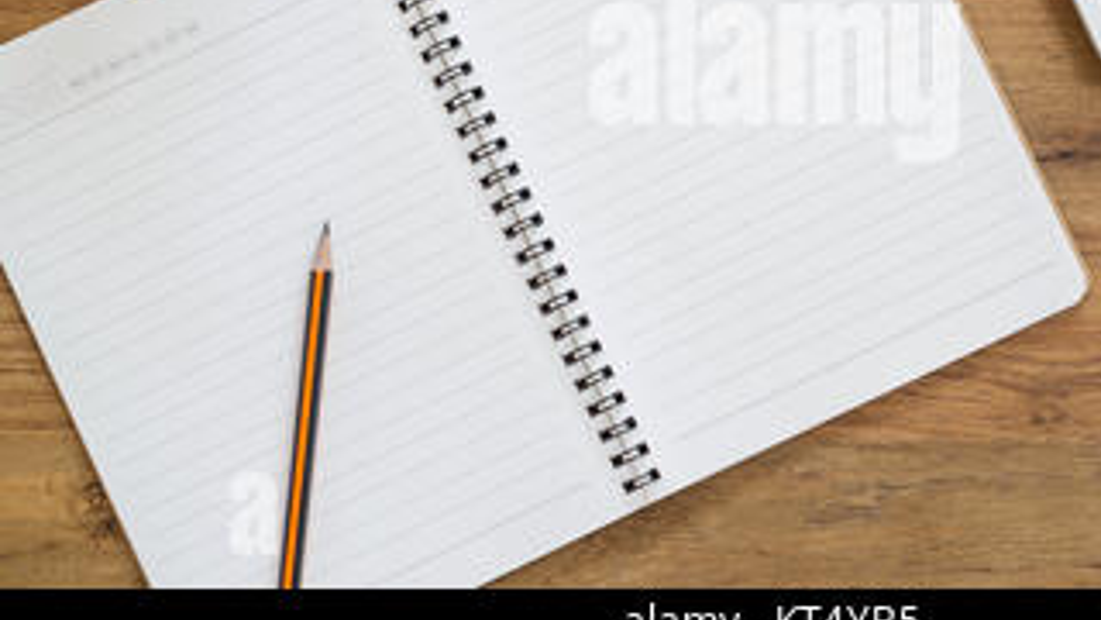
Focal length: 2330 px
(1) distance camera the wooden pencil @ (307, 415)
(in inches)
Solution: 28.3 in
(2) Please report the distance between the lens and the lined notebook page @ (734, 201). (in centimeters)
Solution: 72.8 cm
